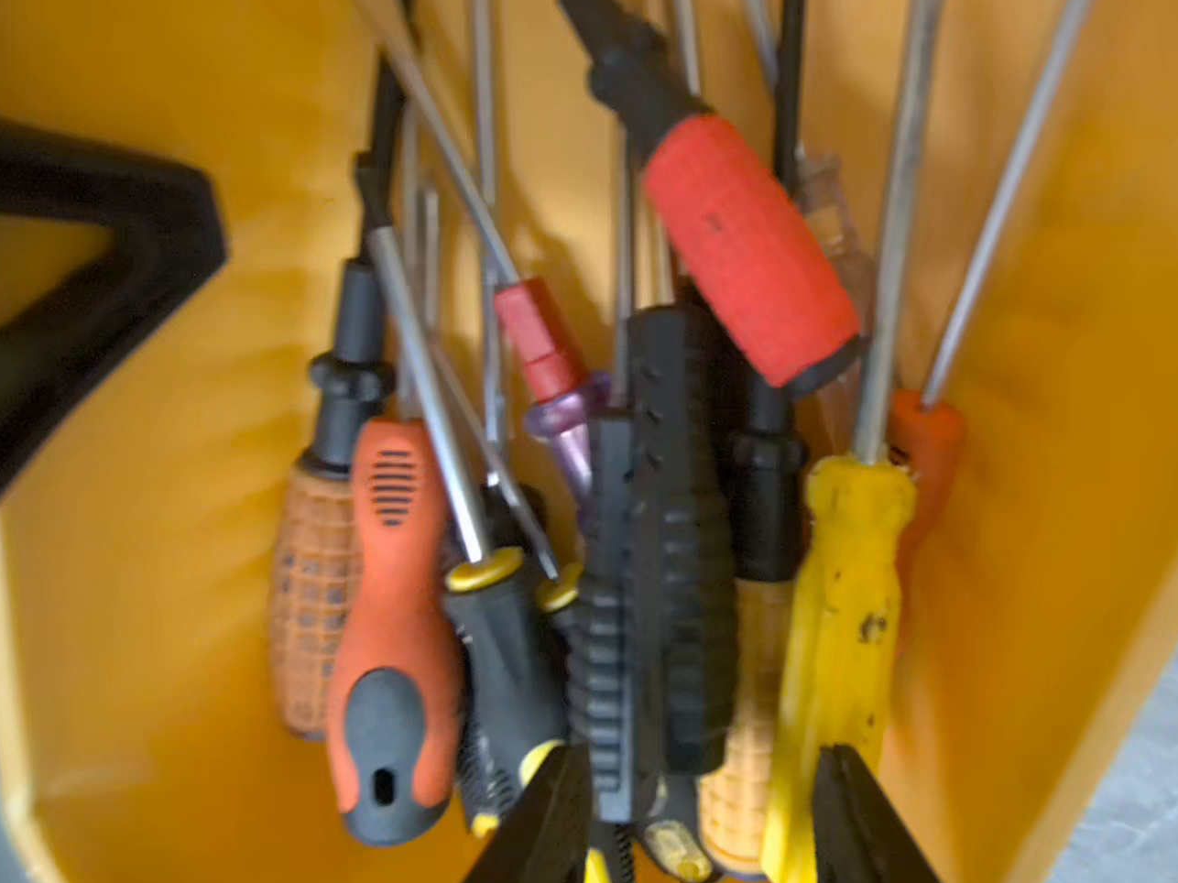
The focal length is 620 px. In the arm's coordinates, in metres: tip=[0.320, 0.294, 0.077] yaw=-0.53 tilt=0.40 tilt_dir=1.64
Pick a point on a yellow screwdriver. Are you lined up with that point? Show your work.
Yellow screwdriver: pixel (856, 487)
Going straight down, the gripper lands at: (686, 774)
Error right in the image ≈ 0.024 m
Error up in the image ≈ 0.041 m
Image right, in the arm's axes = (cos(yaw), sin(yaw)) = (cos(-0.53), sin(-0.53)) = (0.863, -0.506)
Image up, in the arm's axes = (-sin(yaw), cos(yaw)) = (0.506, 0.863)
Move = error right × image right + error up × image up = 0.024 × (0.863, -0.506) + 0.041 × (0.506, 0.863) = (0.041, 0.023) m
Target = tip + move = (0.320, 0.294) + (0.041, 0.023) = (0.361, 0.317) m
Length of the move = √(0.041² + 0.023²) = 0.047 m
Lined up (within 0.02 m)? 0.047 ≥ 0.02, so no
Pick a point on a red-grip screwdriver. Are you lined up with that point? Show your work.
Red-grip screwdriver: pixel (765, 277)
Going straight down, the gripper lands at: (686, 774)
Error right in the image ≈ 0.009 m
Error up in the image ≈ 0.071 m
Image right, in the arm's axes = (cos(yaw), sin(yaw)) = (cos(-0.53), sin(-0.53)) = (0.863, -0.506)
Image up, in the arm's axes = (-sin(yaw), cos(yaw)) = (0.506, 0.863)
Move = error right × image right + error up × image up = 0.009 × (0.863, -0.506) + 0.071 × (0.506, 0.863) = (0.044, 0.057) m
Target = tip + move = (0.320, 0.294) + (0.044, 0.057) = (0.364, 0.351) m
Length of the move = √(0.044² + 0.057²) = 0.072 m
Lined up (within 0.02 m)? 0.072 ≥ 0.02, so no
